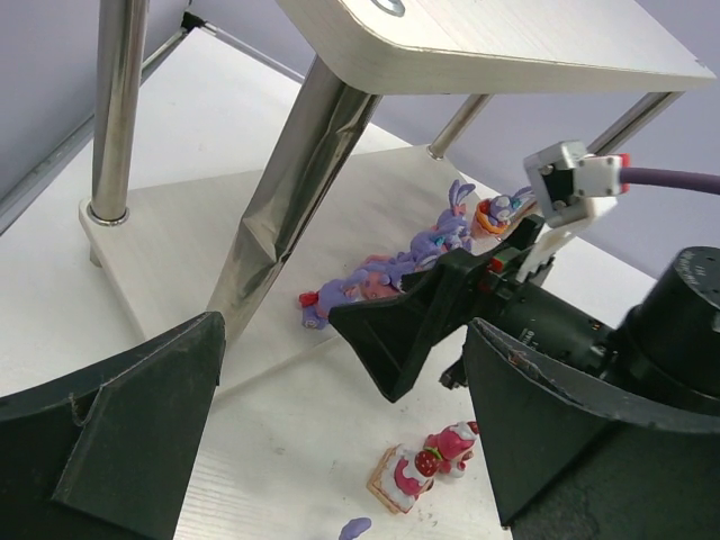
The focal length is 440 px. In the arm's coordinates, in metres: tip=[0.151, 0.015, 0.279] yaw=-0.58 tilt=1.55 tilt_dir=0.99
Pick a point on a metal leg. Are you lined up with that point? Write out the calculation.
Metal leg: at (331, 113)
Where the gripper would land if it went straight down: (194, 487)
Offset right in the image ≈ -0.026 m, ignoring height (the point only appears right of the landing spot because of the viewpoint)
Offset up in the image ≈ 0.047 m
Image right, in the arm's axes = (cos(yaw), sin(yaw)) = (cos(-0.58), sin(-0.58)) = (0.836, -0.548)
Image up, in the arm's axes = (-sin(yaw), cos(yaw)) = (0.548, 0.836)
Move = offset right × image right + offset up × image up = -0.026 × (0.836, -0.548) + 0.047 × (0.548, 0.836) = (0.004, 0.054) m
Target = tip + move = (0.151, 0.015) + (0.004, 0.054) = (0.155, 0.069) m
Length of the move = √(0.004² + 0.054²) = 0.054 m
Lined up (within 0.02 m)? 0.054 ≥ 0.02, so no
